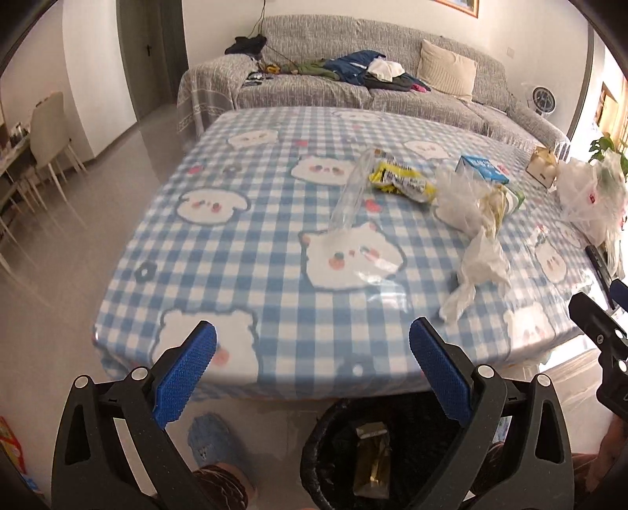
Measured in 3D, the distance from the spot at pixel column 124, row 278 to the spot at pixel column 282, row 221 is 7.8 inches.
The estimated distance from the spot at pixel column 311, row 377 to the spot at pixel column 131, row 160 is 87.8 inches.
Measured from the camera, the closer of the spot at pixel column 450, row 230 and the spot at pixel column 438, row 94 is the spot at pixel column 450, row 230.
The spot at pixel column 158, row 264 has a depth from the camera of 8.9 inches.
